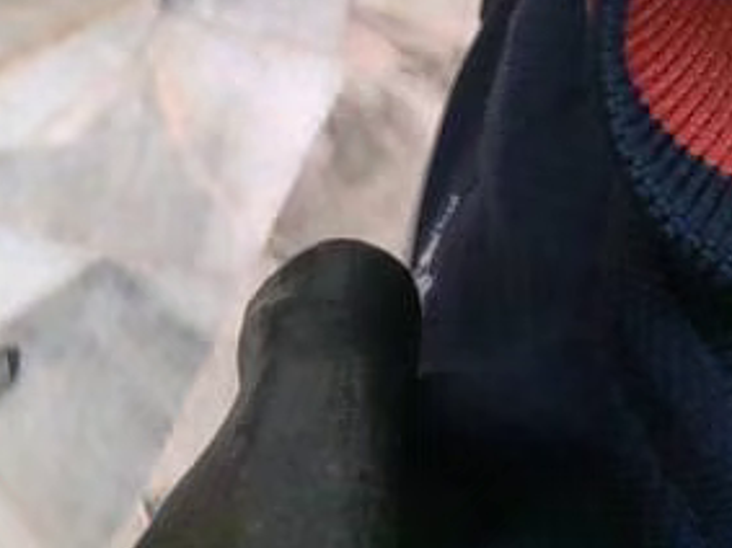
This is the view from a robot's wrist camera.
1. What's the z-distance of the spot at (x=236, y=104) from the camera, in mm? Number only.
1042
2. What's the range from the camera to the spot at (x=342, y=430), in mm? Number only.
62
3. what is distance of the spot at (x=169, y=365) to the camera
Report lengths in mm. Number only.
867
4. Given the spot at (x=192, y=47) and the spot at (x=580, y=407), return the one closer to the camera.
spot at (x=580, y=407)
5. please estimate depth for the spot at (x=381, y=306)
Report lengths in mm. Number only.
76
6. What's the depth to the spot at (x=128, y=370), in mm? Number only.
862
